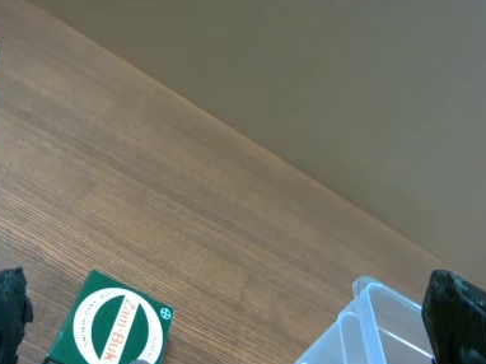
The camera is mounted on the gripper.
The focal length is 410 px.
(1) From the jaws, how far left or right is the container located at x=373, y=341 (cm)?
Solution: right 8.6cm
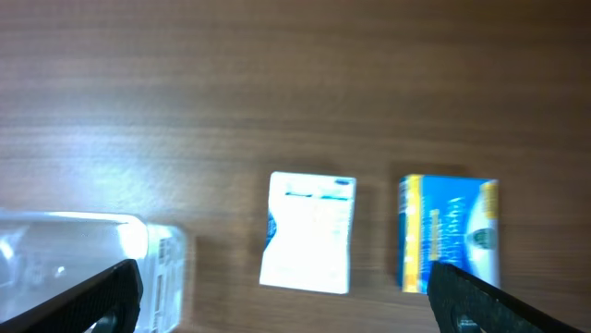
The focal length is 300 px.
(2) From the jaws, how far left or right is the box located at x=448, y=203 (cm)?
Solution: right 14.7cm
